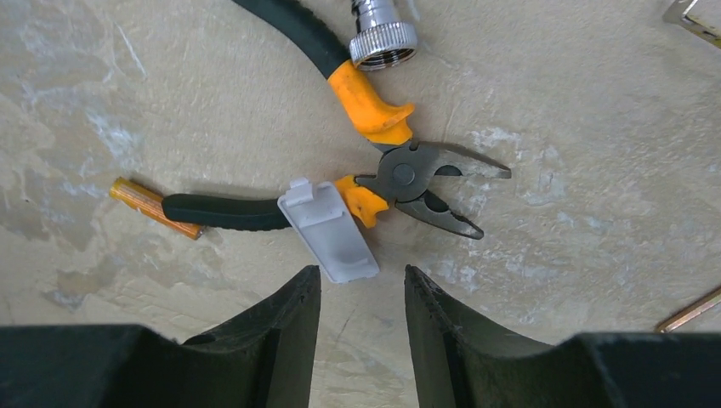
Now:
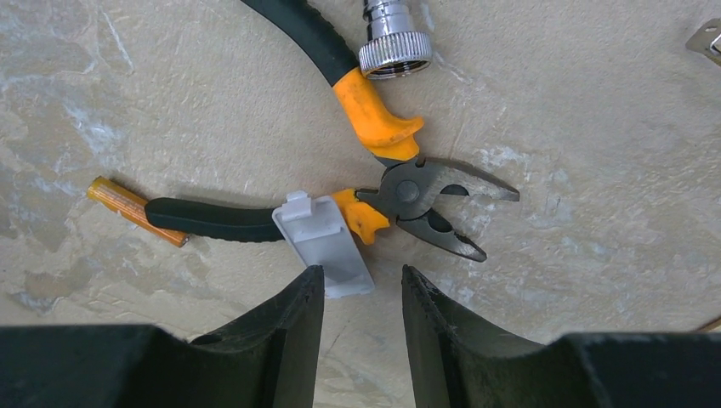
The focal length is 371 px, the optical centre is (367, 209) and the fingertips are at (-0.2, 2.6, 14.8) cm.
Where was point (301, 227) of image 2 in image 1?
[305, 212]
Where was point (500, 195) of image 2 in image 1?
[492, 174]
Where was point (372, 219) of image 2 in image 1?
[372, 202]
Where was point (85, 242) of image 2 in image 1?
[109, 240]
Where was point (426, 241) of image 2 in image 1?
[425, 222]
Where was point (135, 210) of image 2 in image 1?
[153, 206]
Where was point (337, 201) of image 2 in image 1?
[337, 186]
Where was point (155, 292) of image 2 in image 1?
[174, 285]
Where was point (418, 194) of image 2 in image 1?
[414, 176]
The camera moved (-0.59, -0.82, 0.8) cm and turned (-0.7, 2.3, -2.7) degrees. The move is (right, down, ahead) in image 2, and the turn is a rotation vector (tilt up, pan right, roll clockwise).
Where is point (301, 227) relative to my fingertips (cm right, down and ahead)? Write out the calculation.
In image 1: (305, 212)
Lens distortion: small
With the camera's turn undone = (305, 212) rotated by (0.7, -2.3, 2.7) degrees = (290, 204)
Shift in y = 204 − 227 = -23 px
Pixels from centre = 204 − 209 = -5 px
Depth = (focal length × move down − pixels from centre × move ahead) / shift = (371 × (-0.82) − (-5) × 0.8) / (-23) = (-304.22 − (-4)) / (-23) = -300.22 / (-23) = 13.1 cm
Right of the camera = (x − centre x) × depth / focal length = (301 − 367) × 13.1 / 371 = -2.3 cm
Down from the camera = (y − centre y) × depth / focal length = (227 − 209) × 13.1 / 371 = 0.6 cm
From the fingertips = (right, down, depth) − fingertips = (-2.3, 0.6, 13.1) − (-0.2, 2.6, 14.8) = (-2.1, -2.0, -1.7) cm
Between the fingers? no
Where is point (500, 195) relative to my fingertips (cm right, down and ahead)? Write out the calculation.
In image 1: (492, 174)
Lens distortion: small
With the camera's turn undone = (492, 174) rotated by (0.7, -2.3, 2.7) degrees = (477, 175)
Shift in x = 477 − 500 = -23 px
Pixels from centre = 477 − 367 = 110 px
Depth = (focal length × move right − pixels from centre × move ahead) / shift = (371 × (-0.59) − 110 × 0.8) / (-23) = (-218.89 − 88) / (-23) = -306.89 / (-23) = 13.3 cm
Right of the camera = (x − centre x) × depth / focal length = (500 − 367) × 13.3 / 371 = 4.8 cm
Down from the camera = (y − centre y) × depth / focal length = (195 − 209) × 13.3 / 371 = -0.5 cm
From the fingertips = (right, down, depth) − fingertips = (4.8, -0.5, 13.3) − (-0.2, 2.6, 14.8) = (5.0, -3.1, -1.5) cm
Between the fingers? no
